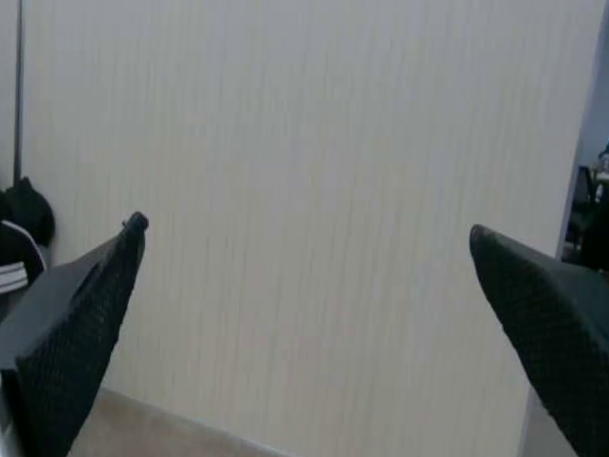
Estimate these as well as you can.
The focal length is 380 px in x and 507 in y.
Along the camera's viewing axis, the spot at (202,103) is 88.0 cm out.
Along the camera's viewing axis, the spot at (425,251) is 83.9 cm out.
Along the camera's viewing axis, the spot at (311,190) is 86.3 cm out.
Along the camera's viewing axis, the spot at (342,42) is 82.7 cm out.
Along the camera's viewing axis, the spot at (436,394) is 86.0 cm out.
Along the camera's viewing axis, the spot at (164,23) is 87.5 cm out.
